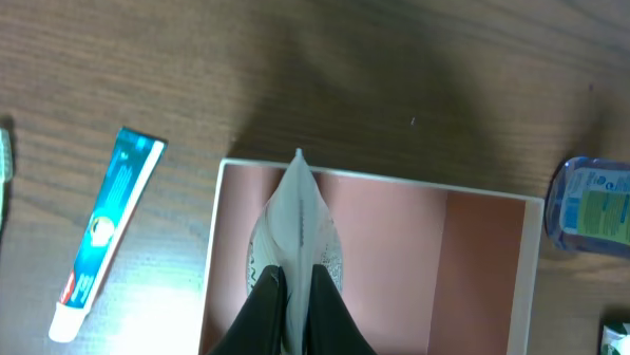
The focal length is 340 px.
[INFO] the bottle depth from viewpoint: 10.8 inches
[INFO] the bottle sideways distance from gripper: 9.4 inches to the right
